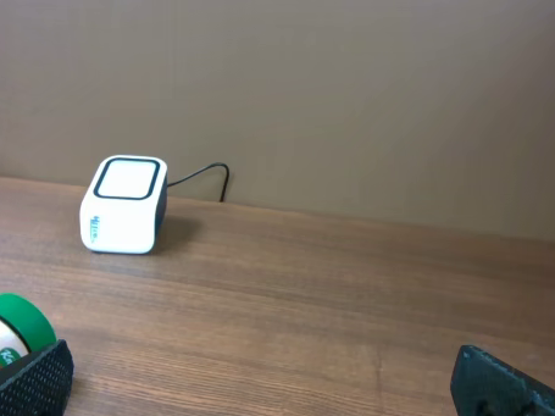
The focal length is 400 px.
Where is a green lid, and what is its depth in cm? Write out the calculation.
Location: (10, 306)
Edges: (12, 328), (31, 303)
Size in pixels = sqrt((31 - 12)**2 + (328 - 303)**2) = 31 px
Actual size ~ 2.2 cm
Depth = focal length * actual size / size in pixels = 400 * 2.2 / 31 = 28.4 cm
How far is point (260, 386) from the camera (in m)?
0.320
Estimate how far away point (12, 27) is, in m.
0.569
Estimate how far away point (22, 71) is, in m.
0.597
